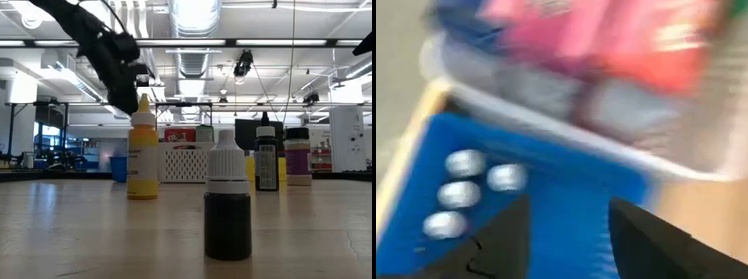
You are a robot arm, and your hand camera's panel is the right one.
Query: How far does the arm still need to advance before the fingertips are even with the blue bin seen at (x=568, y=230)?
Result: Roughly 11.1cm ahead of the tips.
